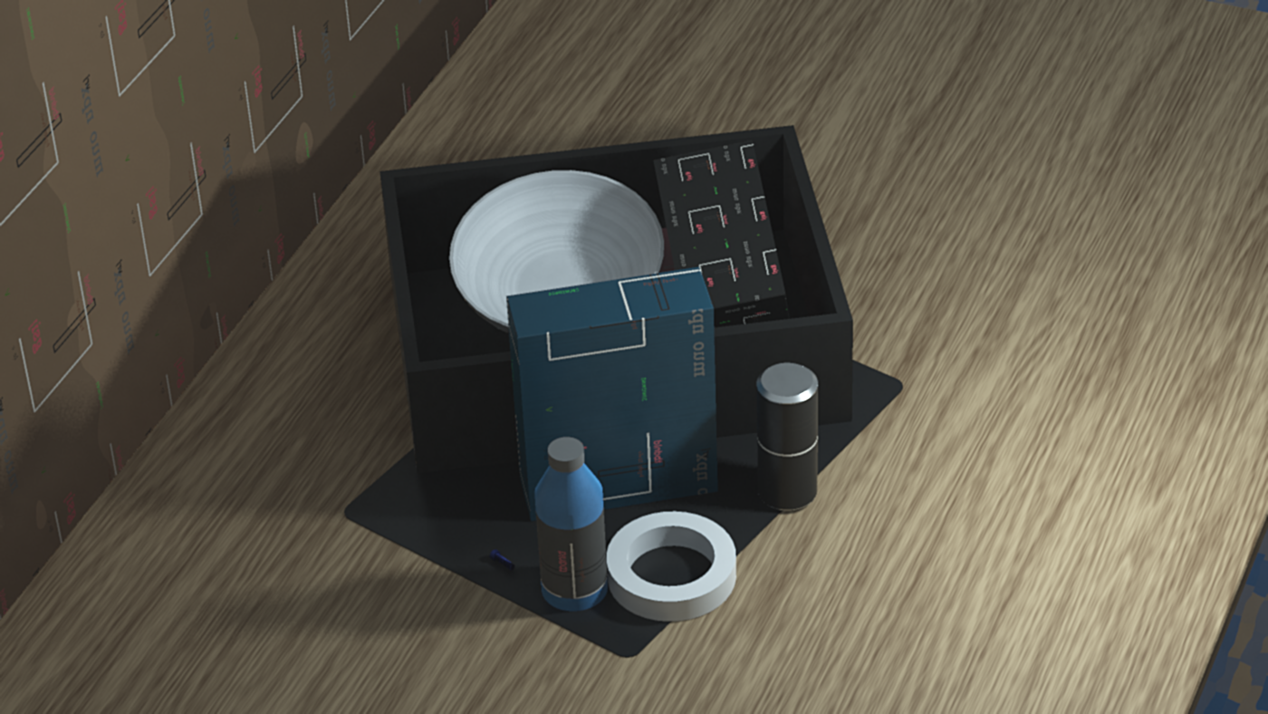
i need the depth for the can seen at x=787, y=436

2.79 m.

What's the depth to the bowl seen at x=552, y=238?

3.00 m.

How far away does the bolt seen at x=501, y=559 sit from the point where this was shot?

2.81 m.

Would the spot at x=769, y=298 be more than 1 m from the camera in this shot? Reply YES or NO.

YES.

Say the depth of the spot at x=694, y=130.

3.29 m.

Give me the range from the camera to the spot at x=780, y=221.

3.15 m.

